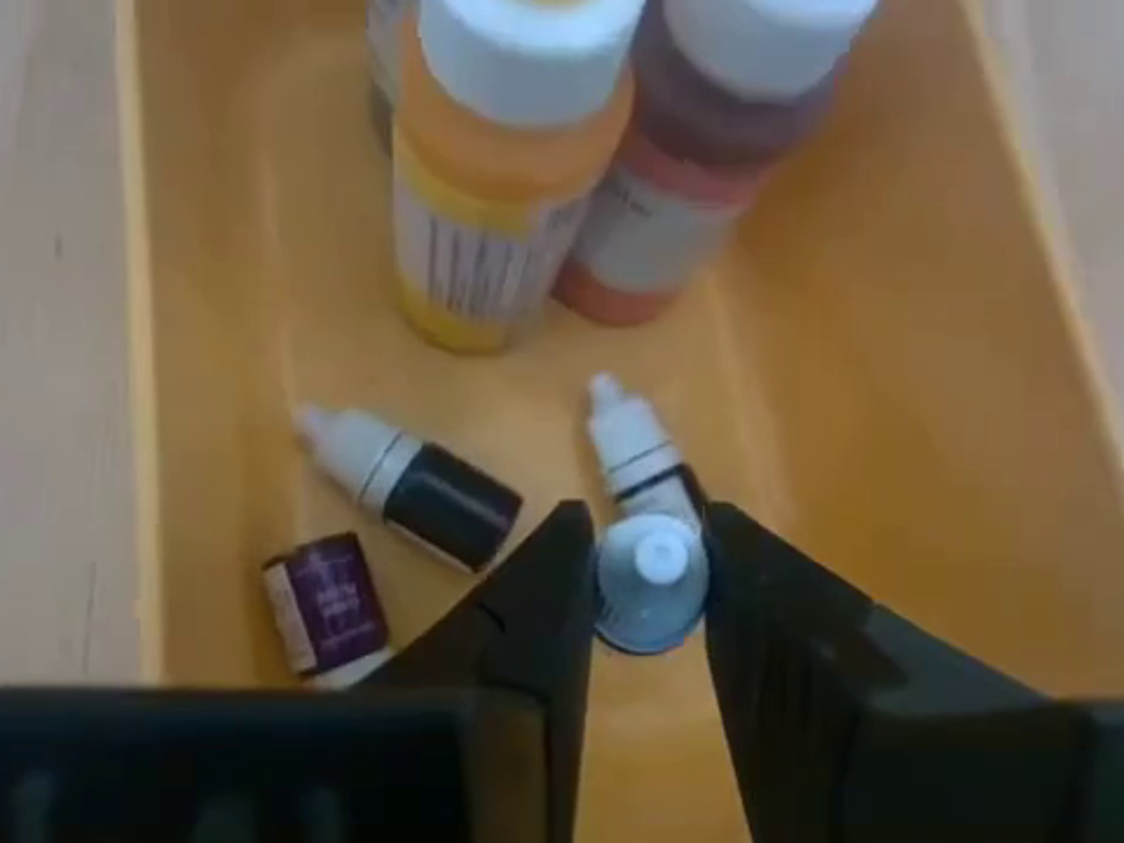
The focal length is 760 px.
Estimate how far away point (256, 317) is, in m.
0.162
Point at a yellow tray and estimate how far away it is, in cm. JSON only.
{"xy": [860, 371], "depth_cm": 15.6}
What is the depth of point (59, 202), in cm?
16.1
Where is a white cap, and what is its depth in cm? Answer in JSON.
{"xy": [528, 57], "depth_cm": 8.7}
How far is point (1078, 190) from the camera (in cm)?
22.6
